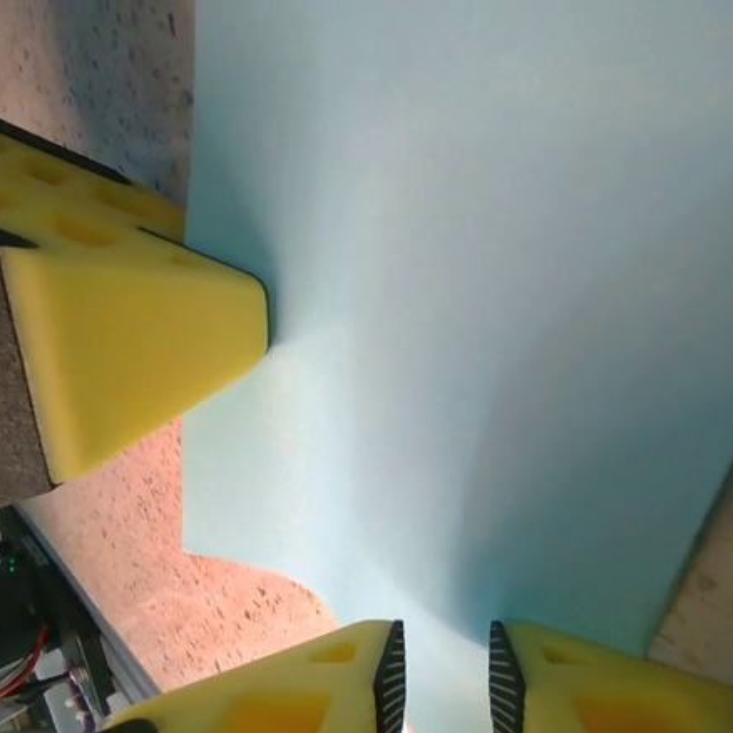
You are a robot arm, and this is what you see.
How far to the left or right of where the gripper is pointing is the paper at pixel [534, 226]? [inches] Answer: 0.3 right
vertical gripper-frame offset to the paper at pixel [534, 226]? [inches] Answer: 2.3 up
